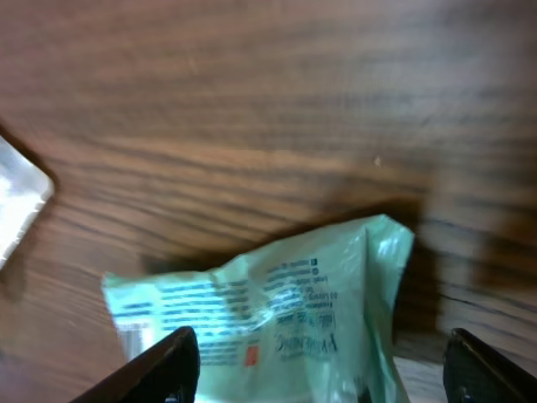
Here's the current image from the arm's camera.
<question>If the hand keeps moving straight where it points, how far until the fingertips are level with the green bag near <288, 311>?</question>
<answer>I'd say 1.5 cm.</answer>
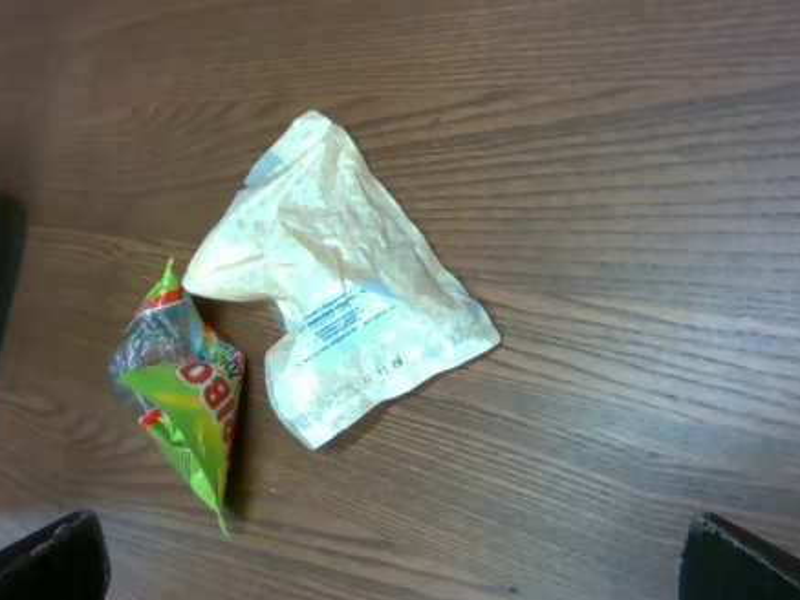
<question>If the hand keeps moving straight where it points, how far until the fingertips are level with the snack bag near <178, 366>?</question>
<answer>I'd say 27.2 cm.</answer>
